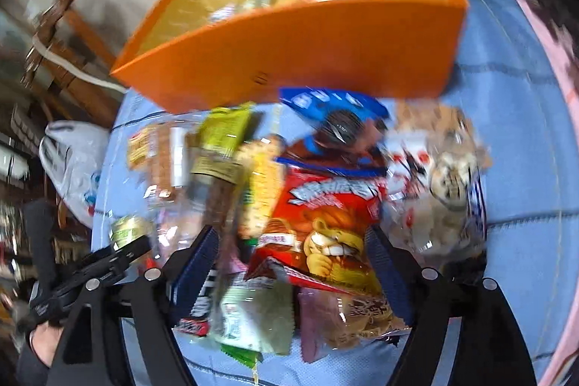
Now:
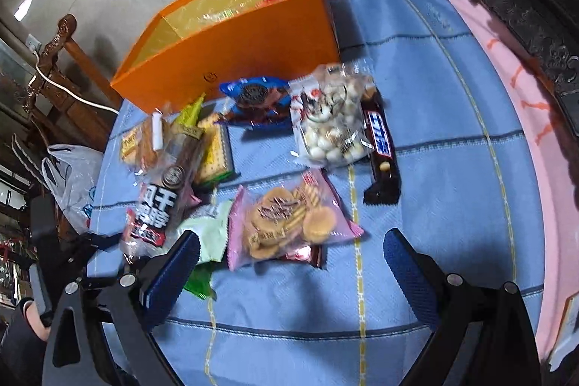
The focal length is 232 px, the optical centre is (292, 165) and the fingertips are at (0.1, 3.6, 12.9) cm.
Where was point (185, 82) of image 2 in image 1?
[220, 77]
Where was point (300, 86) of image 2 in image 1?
[403, 141]
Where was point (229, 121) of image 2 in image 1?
[298, 160]
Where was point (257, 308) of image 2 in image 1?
[312, 373]
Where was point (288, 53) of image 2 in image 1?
[383, 70]
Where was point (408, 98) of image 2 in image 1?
[506, 156]
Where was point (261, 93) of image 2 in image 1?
[354, 130]
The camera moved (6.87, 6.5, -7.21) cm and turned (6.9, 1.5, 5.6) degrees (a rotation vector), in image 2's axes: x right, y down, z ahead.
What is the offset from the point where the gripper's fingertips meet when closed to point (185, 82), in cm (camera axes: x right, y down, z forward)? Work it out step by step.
Same point in image 1: (220, 77)
Lens distortion: too large to triangulate
Depth ≈ 28.1 cm
Right of the camera ≈ -14.9 cm
Down from the camera ≈ -11.5 cm
From the fingertips = (right, down, depth) - fingertips = (-14.9, -11.5, 28.1) - (0.1, 3.6, 12.9) = (-15.0, -15.1, 15.2) cm
Between the fingers? no
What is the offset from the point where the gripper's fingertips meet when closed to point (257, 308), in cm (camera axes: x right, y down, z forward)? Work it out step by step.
Same point in image 1: (312, 373)
Lens distortion: too large to triangulate
Depth ≈ 19.4 cm
Right of the camera ≈ -3.4 cm
Down from the camera ≈ 13.9 cm
From the fingertips = (right, down, depth) - fingertips = (-3.4, 13.9, 19.4) - (0.1, 3.6, 12.9) = (-3.5, 10.3, 6.5) cm
Between the fingers? no
